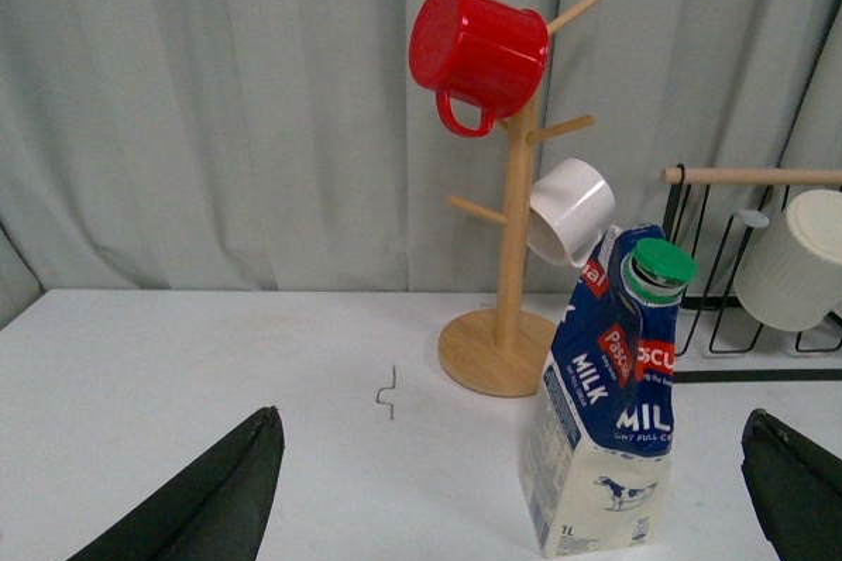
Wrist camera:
what correction lines the end effector up with the milk seen at (607, 415)? horizontal and vertical
Report lengths in millimetres. Number only. Positive means right and up.
75, -138
How far does the camera sit from the milk seen at (607, 415), in millimetres? Number only.
303
